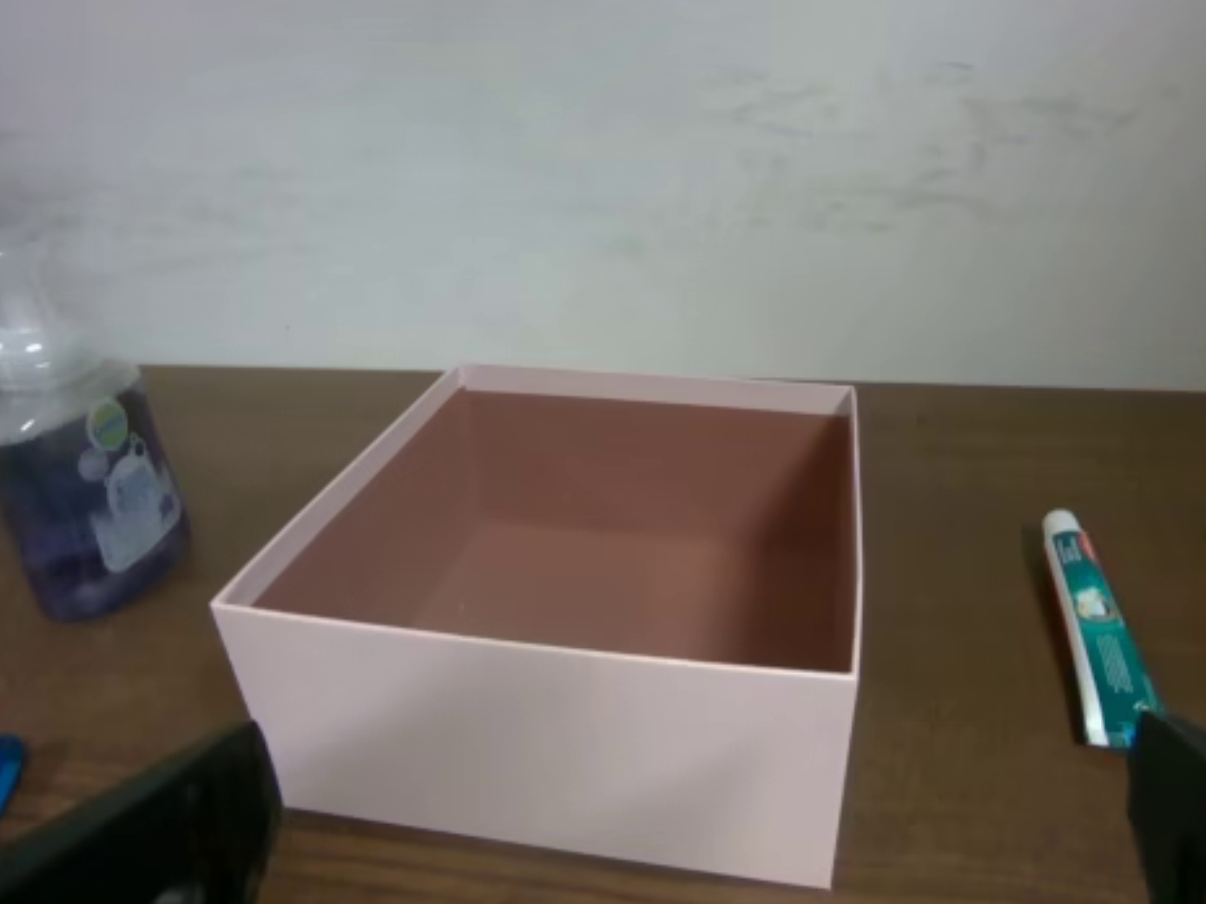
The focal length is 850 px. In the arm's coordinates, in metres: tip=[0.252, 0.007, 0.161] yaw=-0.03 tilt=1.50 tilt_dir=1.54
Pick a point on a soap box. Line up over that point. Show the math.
Soap box: pixel (540, 694)
Going straight down, the gripper lands: below the image
Offset right in the image ≈ -0.040 m
Offset up in the image ≈ 0.111 m
Image right, in the arm's axes = (cos(yaw), sin(yaw)) = (cos(-0.03), sin(-0.03)) = (1.000, -0.030)
Image up, in the arm's axes = (-sin(yaw), cos(yaw)) = (0.030, 1.000)
Move = offset right × image right + offset up × image up = -0.040 × (1.000, -0.030) + 0.111 × (0.030, 1.000) = (-0.037, 0.112) m
Target = tip + move = (0.252, 0.007) + (-0.037, 0.112) = (0.215, 0.119) m
Length of the move = √((-0.037)² + 0.112²) = 0.118 m
Lined up already (within 0.02 m)? 0.118 ≥ 0.02, so no
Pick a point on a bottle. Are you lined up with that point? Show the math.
Bottle: pixel (53, 420)
Going straight down, the gripper lands: below the image
Offset right in the image ≈ -0.269 m
Offset up in the image ≈ 0.252 m
Image right, in the arm's axes = (cos(yaw), sin(yaw)) = (cos(-0.03), sin(-0.03)) = (1.000, -0.030)
Image up, in the arm's axes = (-sin(yaw), cos(yaw)) = (0.030, 1.000)
Move = offset right × image right + offset up × image up = -0.269 × (1.000, -0.030) + 0.252 × (0.030, 1.000) = (-0.261, 0.260) m
Target = tip + move = (0.252, 0.007) + (-0.261, 0.260) = (-0.009, 0.267) m
Length of the move = √((-0.261)² + 0.260²) = 0.368 m
Lined up (within 0.02 m)? 0.368 ≥ 0.02, so no
